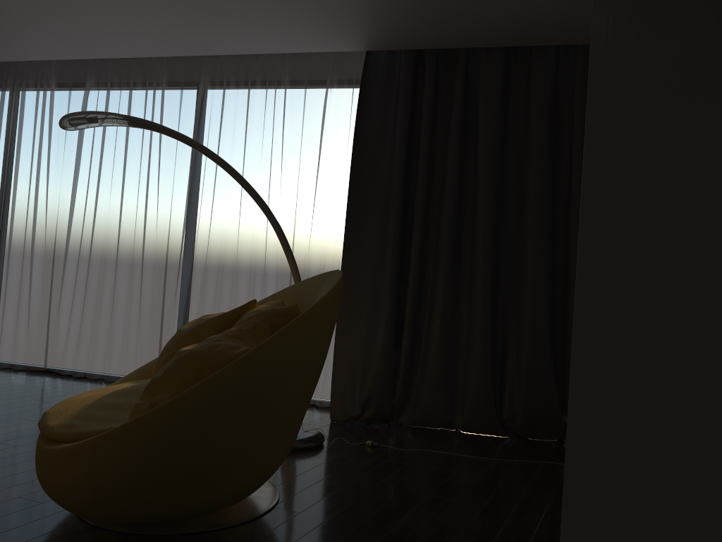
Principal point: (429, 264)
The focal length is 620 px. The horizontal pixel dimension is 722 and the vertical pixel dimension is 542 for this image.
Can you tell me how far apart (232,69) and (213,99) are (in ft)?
0.91

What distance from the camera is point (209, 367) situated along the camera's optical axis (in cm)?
208

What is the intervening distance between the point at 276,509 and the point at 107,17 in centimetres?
320

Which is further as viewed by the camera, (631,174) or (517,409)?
(517,409)

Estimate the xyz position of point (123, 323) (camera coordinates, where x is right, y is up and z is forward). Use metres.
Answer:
(-2.51, -0.48, 5.09)

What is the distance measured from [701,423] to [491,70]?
3.70 metres

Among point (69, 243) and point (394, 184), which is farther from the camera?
point (69, 243)

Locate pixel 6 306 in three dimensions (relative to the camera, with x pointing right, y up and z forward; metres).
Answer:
(-3.62, -0.36, 5.31)

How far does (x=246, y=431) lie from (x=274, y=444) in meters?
0.19

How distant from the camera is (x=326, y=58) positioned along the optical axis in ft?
15.6

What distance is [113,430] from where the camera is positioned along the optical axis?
74.4 inches

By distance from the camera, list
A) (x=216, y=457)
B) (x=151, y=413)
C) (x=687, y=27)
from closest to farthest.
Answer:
(x=687, y=27) < (x=151, y=413) < (x=216, y=457)

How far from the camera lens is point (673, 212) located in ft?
2.13

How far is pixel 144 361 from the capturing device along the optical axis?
499 cm

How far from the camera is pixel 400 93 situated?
4.17 m

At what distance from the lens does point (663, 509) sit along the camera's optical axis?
64cm

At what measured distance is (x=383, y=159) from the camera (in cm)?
427

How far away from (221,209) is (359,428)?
82.9 inches

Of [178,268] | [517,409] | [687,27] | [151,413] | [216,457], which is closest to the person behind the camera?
[687,27]

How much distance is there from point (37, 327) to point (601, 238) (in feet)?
19.1

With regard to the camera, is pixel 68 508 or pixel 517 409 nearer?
pixel 68 508

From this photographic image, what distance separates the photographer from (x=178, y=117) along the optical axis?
16.6 ft

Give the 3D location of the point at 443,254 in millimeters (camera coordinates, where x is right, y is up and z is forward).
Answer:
(92, 69, 4092)
